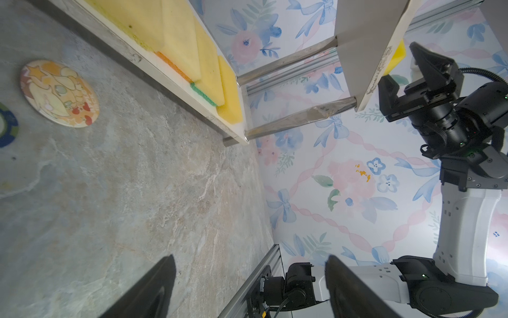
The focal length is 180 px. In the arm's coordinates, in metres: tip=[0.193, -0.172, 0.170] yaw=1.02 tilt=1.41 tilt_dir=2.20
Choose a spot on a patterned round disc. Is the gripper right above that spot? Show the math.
Patterned round disc: at (57, 92)
Where the gripper would land: (61, 286)
Gap right in the picture ≈ -0.084 m
Gap up in the picture ≈ 0.131 m
Picture right, in the arm's axes = (cos(yaw), sin(yaw)) = (cos(1.02), sin(1.02)) = (0.523, 0.852)
Picture up, in the arm's axes = (-sin(yaw), cos(yaw)) = (-0.852, 0.523)
Move = gap right · picture right + gap up · picture up = -0.084 · (0.523, 0.852) + 0.131 · (-0.852, 0.523) = (-0.156, -0.003) m
Target = tip + move = (0.193, -0.172) + (-0.156, -0.003) = (0.037, -0.175) m
Distance to move = √((-0.156)² + (-0.003)²) = 0.156 m
Lined up (within 0.02 m)? 0.156 ≥ 0.02, so no
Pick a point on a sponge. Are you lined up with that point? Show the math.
Sponge: at (230, 110)
Where the gripper would land: (61, 286)
Gap right in the picture ≈ 0.078 m
Gap up in the picture ≈ 0.267 m
Picture right, in the arm's axes = (cos(yaw), sin(yaw)) = (cos(1.02), sin(1.02)) = (0.523, 0.852)
Picture up, in the arm's axes = (-sin(yaw), cos(yaw)) = (-0.852, 0.523)
Move = gap right · picture right + gap up · picture up = 0.078 · (0.523, 0.852) + 0.267 · (-0.852, 0.523) = (-0.187, 0.206) m
Target = tip + move = (0.193, -0.172) + (-0.187, 0.206) = (0.006, 0.034) m
Distance to move = √((-0.187)² + 0.206²) = 0.278 m
Lined up (within 0.02 m)? 0.278 ≥ 0.02, so no
